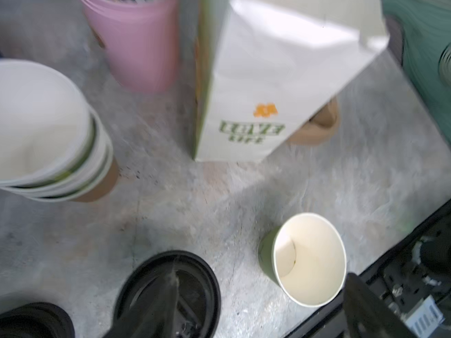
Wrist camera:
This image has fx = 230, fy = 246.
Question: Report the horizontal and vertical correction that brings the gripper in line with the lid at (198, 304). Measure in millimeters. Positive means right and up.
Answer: [-50, -113]

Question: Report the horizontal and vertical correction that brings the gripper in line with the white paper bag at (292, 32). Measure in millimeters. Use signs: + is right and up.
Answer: [+23, +84]

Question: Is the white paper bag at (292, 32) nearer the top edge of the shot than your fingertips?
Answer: yes

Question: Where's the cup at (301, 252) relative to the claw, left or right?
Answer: right

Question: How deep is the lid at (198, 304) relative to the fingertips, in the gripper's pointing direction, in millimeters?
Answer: 61

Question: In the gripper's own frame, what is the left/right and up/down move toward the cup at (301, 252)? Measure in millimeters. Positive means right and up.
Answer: [+66, -193]

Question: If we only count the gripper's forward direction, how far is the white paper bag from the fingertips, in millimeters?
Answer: 96

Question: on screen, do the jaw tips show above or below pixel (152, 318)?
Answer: above

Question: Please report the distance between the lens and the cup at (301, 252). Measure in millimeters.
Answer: 341

